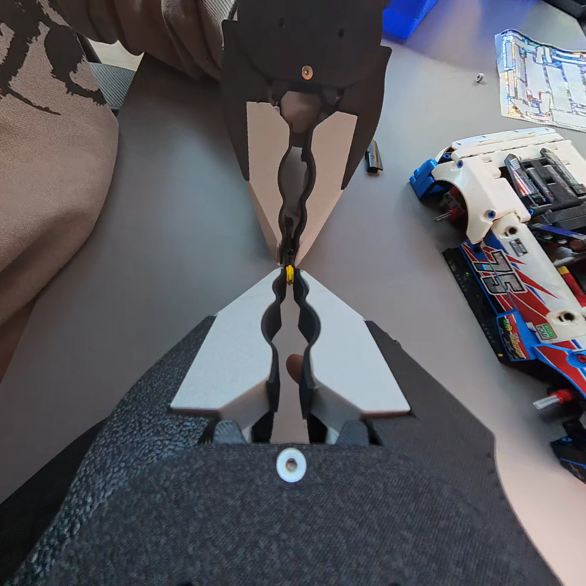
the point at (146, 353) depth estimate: 7in
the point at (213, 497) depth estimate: 2in
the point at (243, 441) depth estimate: 2in
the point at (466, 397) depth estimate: 7in
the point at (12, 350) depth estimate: 7in
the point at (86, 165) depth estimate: 8in
